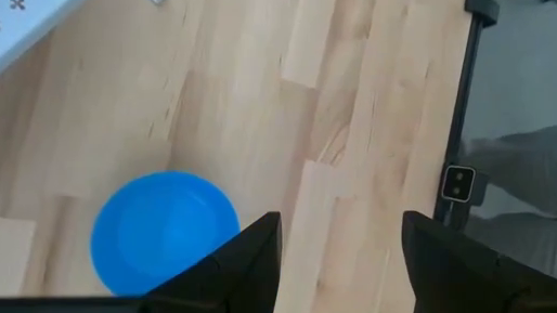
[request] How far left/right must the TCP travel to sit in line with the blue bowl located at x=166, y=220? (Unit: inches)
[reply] Approximately 6.0 in left.
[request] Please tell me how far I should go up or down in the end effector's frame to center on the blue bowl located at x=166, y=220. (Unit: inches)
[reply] It's 4.2 in down in the gripper's frame.
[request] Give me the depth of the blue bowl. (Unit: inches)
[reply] Looks like 13.2 in.
